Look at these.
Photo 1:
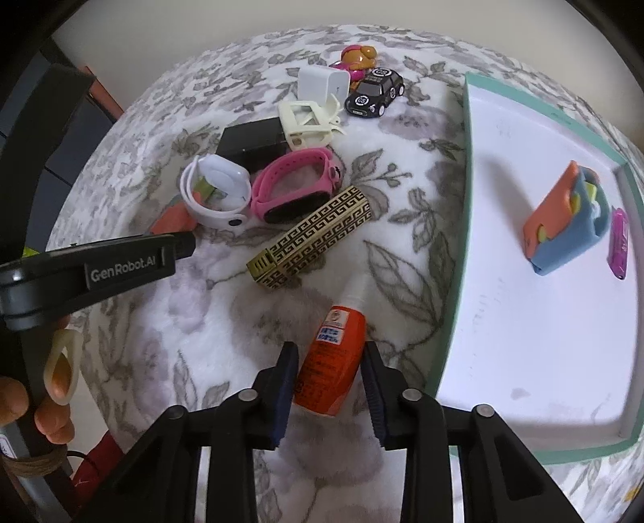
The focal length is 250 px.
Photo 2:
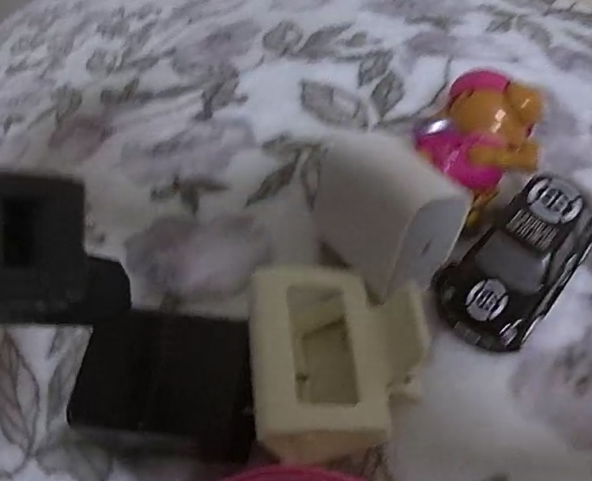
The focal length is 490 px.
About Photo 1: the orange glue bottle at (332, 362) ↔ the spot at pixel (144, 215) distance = 10 inches.
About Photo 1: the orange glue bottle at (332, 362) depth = 4 inches.
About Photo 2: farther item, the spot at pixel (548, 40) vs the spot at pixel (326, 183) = The spot at pixel (548, 40).
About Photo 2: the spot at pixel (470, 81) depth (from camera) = 7 inches.
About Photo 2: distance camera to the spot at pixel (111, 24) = 16 inches.
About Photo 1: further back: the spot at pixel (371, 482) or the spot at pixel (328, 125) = The spot at pixel (328, 125).
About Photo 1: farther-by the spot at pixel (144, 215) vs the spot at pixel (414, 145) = 2 inches.
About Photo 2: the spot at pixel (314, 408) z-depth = 5 inches.
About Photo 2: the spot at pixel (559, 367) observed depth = 5 inches.
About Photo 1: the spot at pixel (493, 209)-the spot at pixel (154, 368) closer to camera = The spot at pixel (493, 209).
